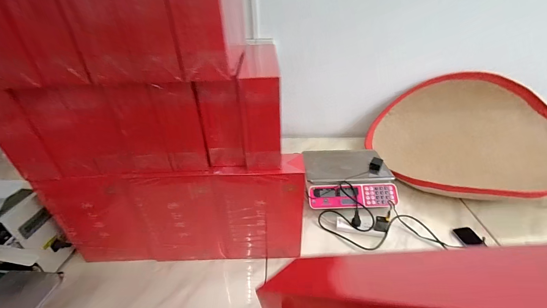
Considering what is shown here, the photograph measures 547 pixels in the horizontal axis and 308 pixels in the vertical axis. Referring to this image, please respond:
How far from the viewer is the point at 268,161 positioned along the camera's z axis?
25.07 inches

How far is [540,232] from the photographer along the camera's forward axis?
36.43 inches

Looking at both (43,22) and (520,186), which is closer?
(43,22)

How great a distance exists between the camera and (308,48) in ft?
7.164

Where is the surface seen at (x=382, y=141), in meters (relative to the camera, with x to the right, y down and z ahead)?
(0.571, -0.067, 1.331)

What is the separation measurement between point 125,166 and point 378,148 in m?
1.147

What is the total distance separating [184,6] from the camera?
0.449 m

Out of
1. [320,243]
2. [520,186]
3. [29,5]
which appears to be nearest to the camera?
[29,5]

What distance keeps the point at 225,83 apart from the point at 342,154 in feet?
2.554

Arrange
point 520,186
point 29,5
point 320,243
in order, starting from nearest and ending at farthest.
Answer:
point 29,5 < point 320,243 < point 520,186

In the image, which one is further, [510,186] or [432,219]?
[510,186]

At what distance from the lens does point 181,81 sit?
0.515m

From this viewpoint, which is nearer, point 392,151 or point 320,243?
point 320,243

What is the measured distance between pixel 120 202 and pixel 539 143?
1.830m

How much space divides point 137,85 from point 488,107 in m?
1.613

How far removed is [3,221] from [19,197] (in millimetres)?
69

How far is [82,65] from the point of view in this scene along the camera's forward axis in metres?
0.506

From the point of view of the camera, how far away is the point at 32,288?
662 millimetres

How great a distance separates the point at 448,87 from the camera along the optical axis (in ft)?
4.356

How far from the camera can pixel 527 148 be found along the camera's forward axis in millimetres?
1235

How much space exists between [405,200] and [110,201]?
1073 mm

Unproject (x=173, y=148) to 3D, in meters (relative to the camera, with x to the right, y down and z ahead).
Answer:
(-0.252, -0.014, 0.640)

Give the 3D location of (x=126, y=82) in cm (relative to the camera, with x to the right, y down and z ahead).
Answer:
(-31.2, -15.0, 53.6)
